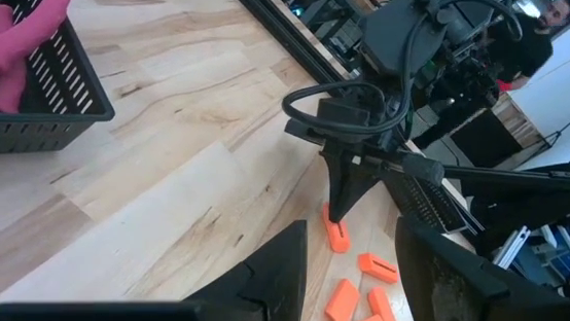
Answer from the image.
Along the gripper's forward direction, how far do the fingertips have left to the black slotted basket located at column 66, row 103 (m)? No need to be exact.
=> I'd say 0.13m.
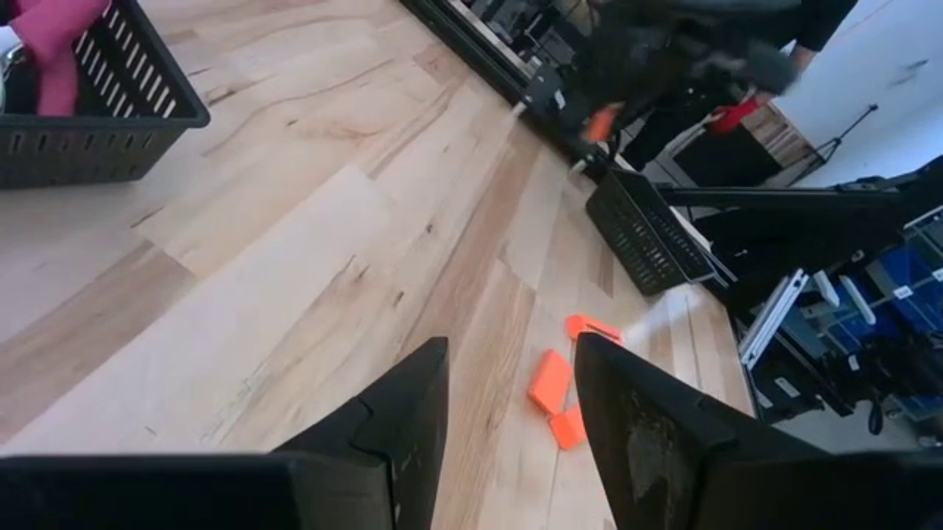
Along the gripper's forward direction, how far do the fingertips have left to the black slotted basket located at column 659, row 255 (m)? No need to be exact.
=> I'd say 0.38m.
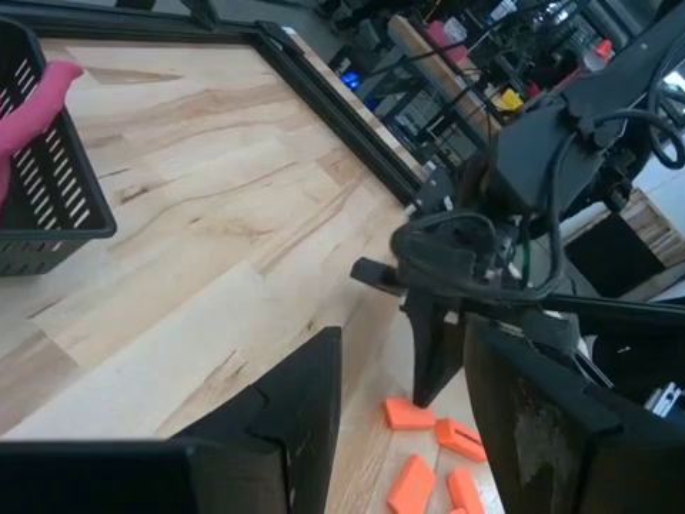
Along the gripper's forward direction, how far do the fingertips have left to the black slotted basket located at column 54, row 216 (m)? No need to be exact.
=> I'd say 0.14m.
